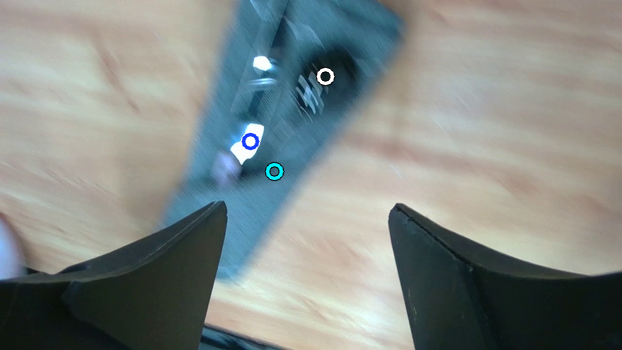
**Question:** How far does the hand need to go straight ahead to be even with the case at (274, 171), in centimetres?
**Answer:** 6.5

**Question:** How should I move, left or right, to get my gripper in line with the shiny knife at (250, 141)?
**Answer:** left

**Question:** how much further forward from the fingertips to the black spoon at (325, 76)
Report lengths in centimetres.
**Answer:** 8.6

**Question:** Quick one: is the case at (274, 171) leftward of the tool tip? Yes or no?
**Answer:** yes

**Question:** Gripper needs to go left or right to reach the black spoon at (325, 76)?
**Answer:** right

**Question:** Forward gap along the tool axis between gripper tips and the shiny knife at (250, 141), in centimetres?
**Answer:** 7.7

